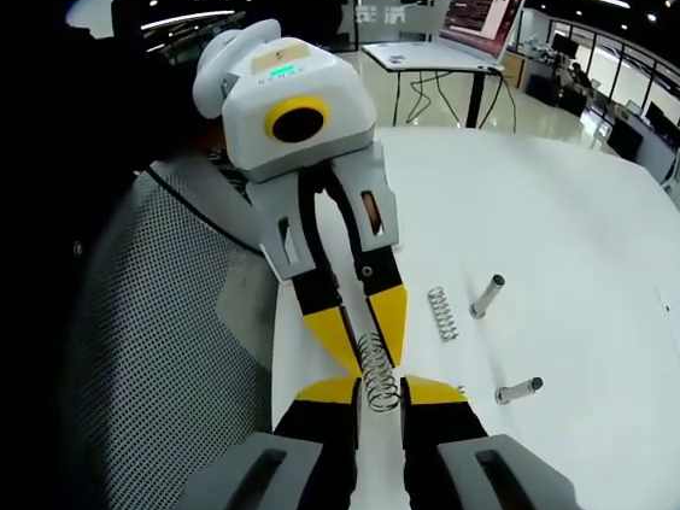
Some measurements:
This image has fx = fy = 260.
grip width for the spring seen at column 381, row 388: 16 millimetres.
the spring seen at column 381, row 388 z-depth: 118 millimetres.
